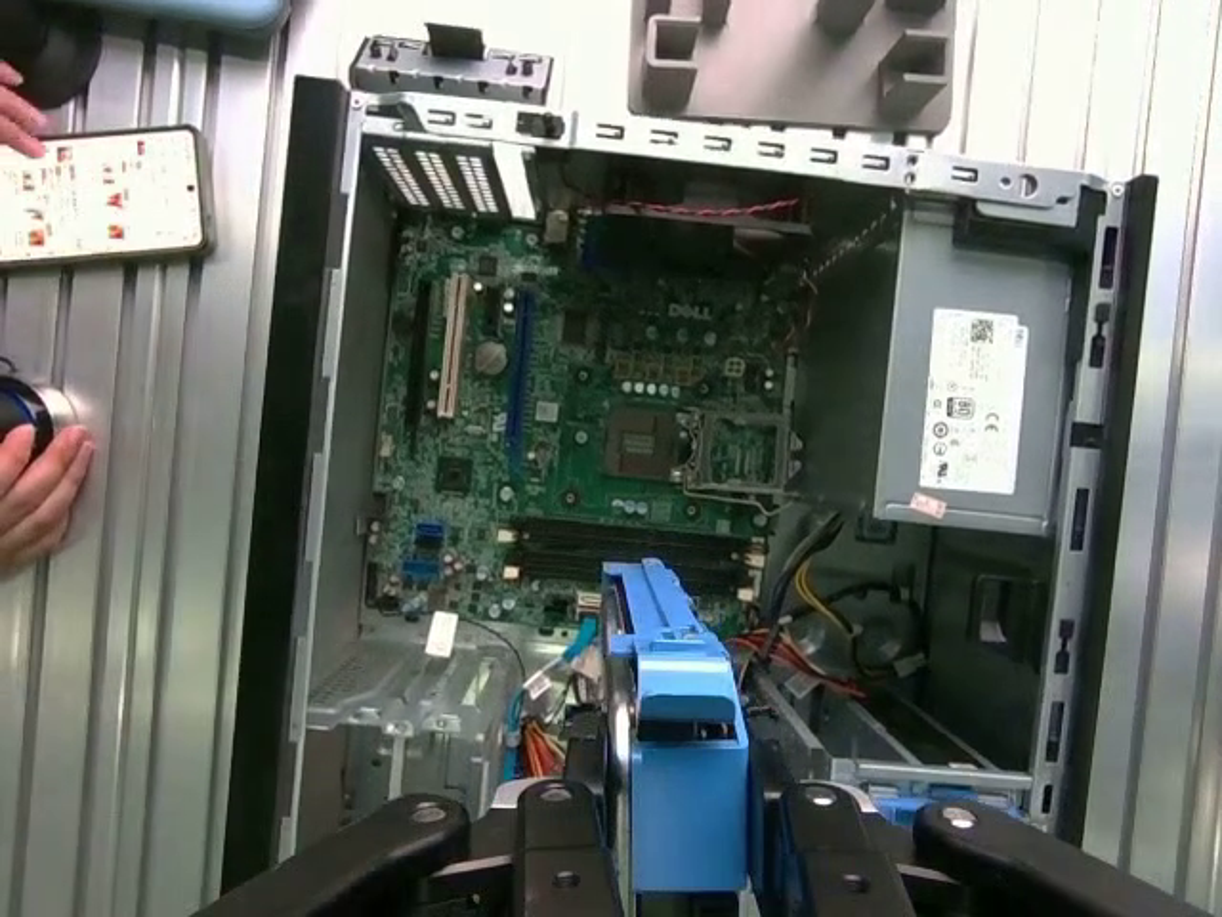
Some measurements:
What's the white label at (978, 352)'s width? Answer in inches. 1.7
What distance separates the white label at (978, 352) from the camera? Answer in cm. 32.5
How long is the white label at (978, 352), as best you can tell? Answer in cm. 7.6
